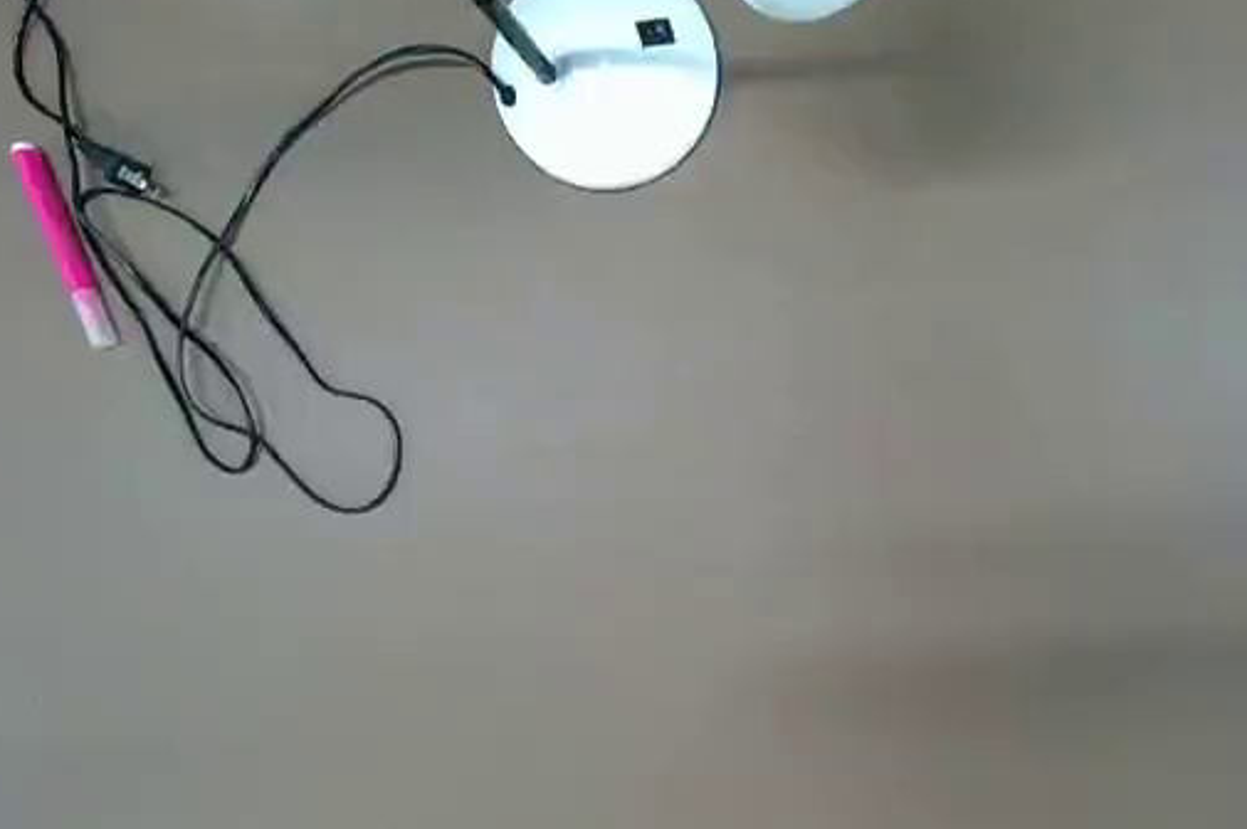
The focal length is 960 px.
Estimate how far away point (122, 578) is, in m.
0.64
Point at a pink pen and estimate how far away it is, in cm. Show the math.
Position in the image: (62, 243)
Edges: (24, 142), (105, 346)
Span in the image = √((105 - 24)² + (346 - 142)²) = 219 px
Physical span ≈ 13.4 cm
Distance from the camera = focal length · physical span / span in the image = 960 · 13.4 / 219 = 58.7 cm
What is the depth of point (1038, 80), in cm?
58.8
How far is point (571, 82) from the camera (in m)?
0.58
